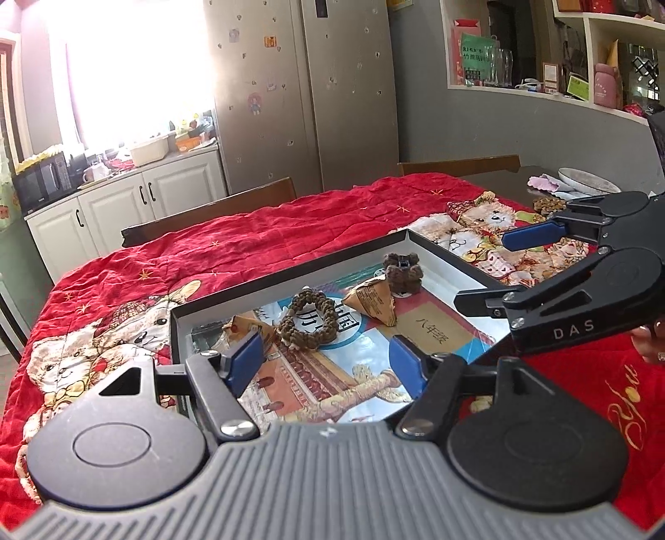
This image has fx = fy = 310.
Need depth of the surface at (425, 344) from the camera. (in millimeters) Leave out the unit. 280
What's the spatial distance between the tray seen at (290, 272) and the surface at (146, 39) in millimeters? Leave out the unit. 2212
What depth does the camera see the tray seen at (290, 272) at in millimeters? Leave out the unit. 360
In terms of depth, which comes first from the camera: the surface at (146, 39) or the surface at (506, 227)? surface at (506, 227)
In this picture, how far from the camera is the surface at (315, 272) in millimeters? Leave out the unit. 372
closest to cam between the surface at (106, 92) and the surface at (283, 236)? surface at (283, 236)
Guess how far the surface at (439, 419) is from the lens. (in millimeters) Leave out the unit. 62
